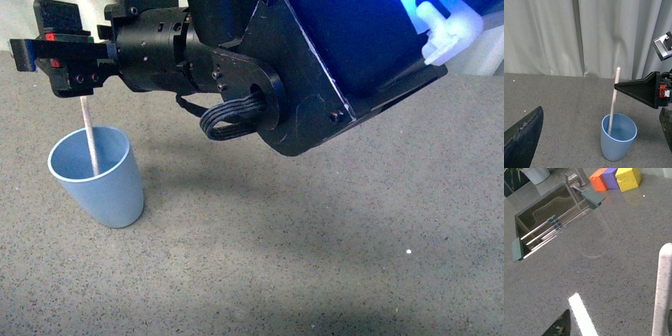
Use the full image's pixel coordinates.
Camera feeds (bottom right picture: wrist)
What does the arm have to do, in the gripper's frame, to bring its fingertips to the stick seen at x=659, y=313?
=> Move the gripper 1.9 cm to the right, 0.7 cm up and 0.7 cm back.
